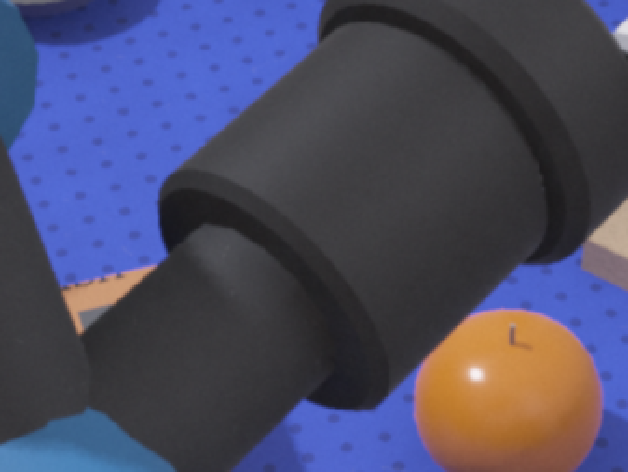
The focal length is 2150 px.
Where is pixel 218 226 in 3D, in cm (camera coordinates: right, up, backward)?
(-2.1, 0.2, -47.0)

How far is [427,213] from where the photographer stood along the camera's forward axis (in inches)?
18.18

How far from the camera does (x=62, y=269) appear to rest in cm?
96.7

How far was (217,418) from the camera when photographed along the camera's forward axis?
0.45 m

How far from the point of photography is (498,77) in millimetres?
472

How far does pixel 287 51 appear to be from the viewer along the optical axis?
107.1 centimetres

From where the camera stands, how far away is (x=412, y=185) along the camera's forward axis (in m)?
0.46

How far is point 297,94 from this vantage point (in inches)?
18.70

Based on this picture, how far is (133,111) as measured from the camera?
1042 millimetres

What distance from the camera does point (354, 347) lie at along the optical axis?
18.18 inches
